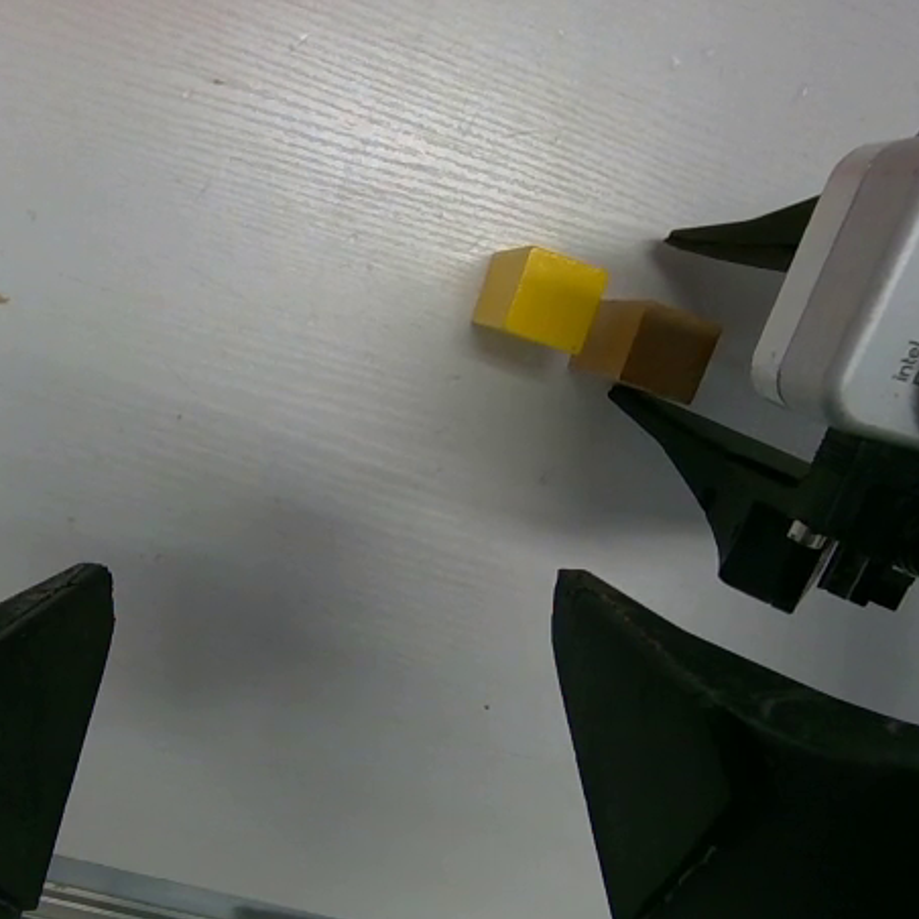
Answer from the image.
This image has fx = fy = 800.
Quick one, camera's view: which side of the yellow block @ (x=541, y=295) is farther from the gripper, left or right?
right

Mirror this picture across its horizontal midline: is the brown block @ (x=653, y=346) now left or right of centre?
right

